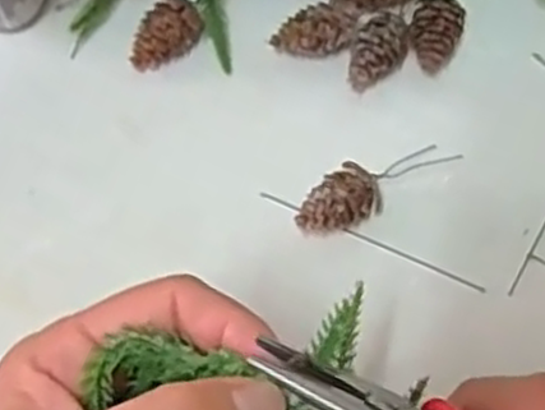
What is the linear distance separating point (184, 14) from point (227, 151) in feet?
0.201

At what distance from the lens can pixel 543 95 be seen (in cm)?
40.7

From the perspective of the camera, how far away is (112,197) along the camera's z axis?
0.392m

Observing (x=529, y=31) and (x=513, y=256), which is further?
(x=529, y=31)

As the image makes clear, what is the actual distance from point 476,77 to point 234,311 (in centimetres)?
20.9

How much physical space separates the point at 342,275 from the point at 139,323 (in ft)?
0.455

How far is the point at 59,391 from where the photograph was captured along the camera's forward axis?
245 mm

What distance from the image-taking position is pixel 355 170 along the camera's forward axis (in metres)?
0.377

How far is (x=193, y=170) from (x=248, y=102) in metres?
0.041

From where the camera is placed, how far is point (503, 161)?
0.395m

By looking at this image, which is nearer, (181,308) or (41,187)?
(181,308)

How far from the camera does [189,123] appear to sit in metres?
0.408

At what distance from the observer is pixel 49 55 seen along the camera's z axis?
42.2 centimetres

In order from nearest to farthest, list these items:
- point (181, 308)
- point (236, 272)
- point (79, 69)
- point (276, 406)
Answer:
1. point (276, 406)
2. point (181, 308)
3. point (236, 272)
4. point (79, 69)

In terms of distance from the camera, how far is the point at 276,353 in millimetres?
235

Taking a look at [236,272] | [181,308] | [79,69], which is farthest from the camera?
[79,69]

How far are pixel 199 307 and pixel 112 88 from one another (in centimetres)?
18.6

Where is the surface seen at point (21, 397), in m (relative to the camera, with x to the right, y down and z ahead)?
(-0.064, 0.050, 0.243)

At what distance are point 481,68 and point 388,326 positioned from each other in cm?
13.0

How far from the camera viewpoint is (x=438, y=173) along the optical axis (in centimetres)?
39.2

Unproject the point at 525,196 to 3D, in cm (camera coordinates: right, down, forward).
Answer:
(10.7, -0.4, 38.8)

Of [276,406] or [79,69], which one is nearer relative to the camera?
[276,406]

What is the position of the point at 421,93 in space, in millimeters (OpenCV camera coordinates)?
(67, -50, 412)
